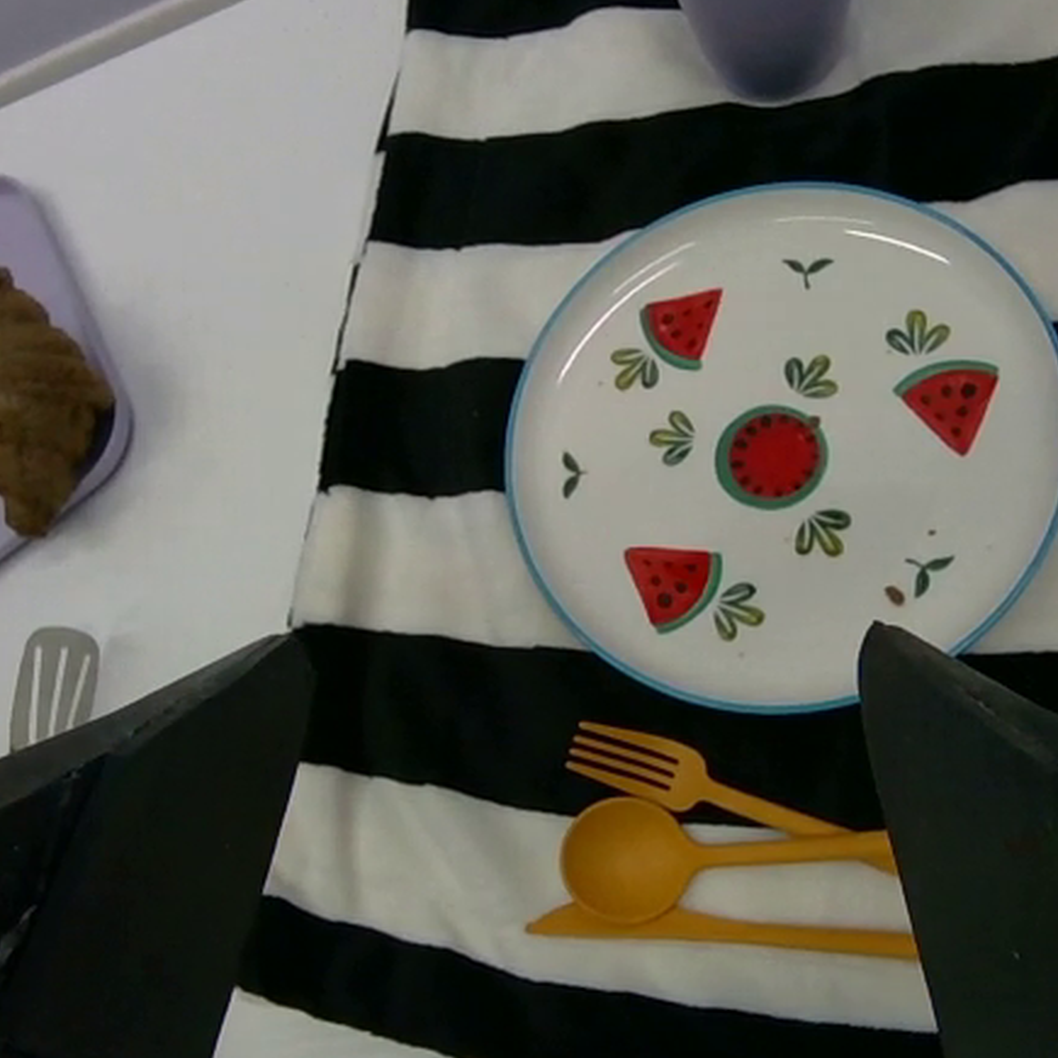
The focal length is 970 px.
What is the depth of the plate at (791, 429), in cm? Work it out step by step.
True size ≈ 20.5 cm
Edge pixels: (529, 566), (1049, 323)
Size in the image = √((1049 − 529)² + (566 − 323)²) = 574 px
Depth = focal length × true size ÷ size in the image = 970 × 20.5 ÷ 574 = 34.6 cm
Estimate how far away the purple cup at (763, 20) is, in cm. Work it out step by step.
True size ≈ 6.1 cm
Edge pixels: (689, 20), (845, 20)
Size in the image = 845 − 689 = 156 px
Depth = focal length × true size ÷ size in the image = 970 × 6.1 ÷ 156 = 37.9 cm
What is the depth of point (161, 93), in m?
0.524
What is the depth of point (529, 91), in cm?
44.0
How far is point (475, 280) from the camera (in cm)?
41.8
